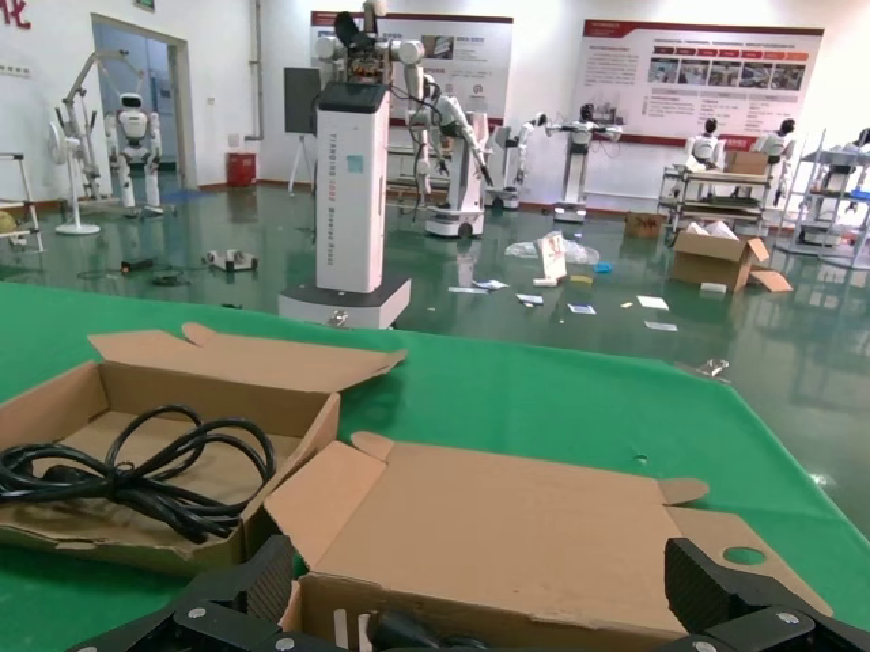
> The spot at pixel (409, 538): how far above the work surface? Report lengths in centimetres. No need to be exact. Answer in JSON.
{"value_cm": 4}
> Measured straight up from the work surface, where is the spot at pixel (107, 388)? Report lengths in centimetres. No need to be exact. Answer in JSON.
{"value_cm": 2}
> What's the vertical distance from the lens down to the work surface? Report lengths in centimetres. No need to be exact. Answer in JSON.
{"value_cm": 28}
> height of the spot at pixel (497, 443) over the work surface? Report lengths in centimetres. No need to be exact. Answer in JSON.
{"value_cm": 0}
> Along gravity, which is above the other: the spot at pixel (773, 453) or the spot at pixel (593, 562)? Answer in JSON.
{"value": "spot at pixel (593, 562)"}
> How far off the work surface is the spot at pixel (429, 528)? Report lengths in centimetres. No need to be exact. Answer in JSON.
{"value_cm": 4}
